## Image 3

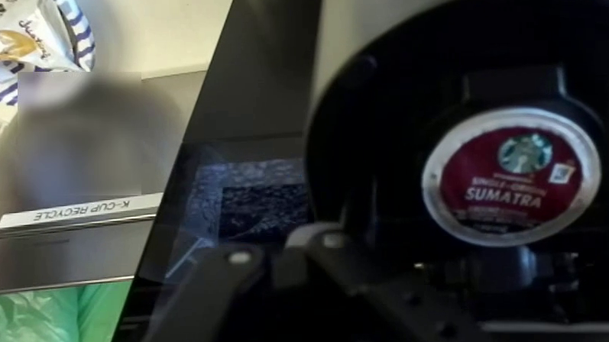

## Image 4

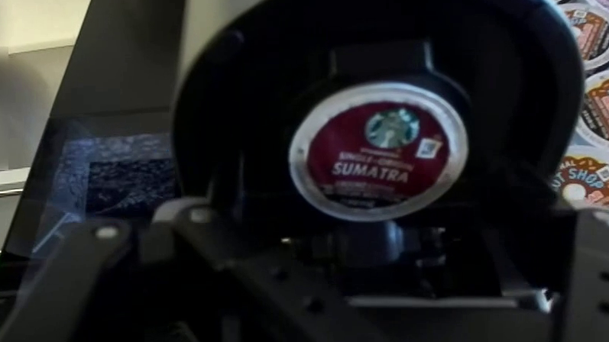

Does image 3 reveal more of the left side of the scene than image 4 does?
yes
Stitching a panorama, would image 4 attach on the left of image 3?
no
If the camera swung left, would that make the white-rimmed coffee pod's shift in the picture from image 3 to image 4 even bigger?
no
